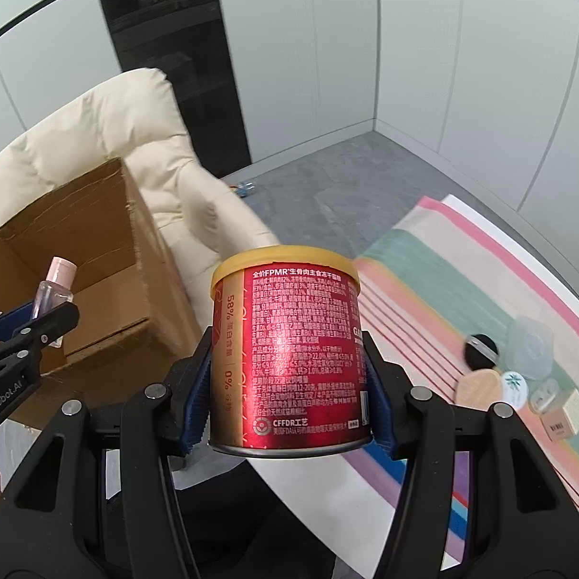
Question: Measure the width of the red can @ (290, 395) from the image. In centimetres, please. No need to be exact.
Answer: ~5cm

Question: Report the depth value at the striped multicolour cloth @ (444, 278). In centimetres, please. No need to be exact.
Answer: ~39cm

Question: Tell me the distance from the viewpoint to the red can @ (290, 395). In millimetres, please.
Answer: ~72mm

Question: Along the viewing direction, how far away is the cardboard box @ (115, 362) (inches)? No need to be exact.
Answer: ~8in

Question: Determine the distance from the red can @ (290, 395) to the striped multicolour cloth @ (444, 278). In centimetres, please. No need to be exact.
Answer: ~40cm

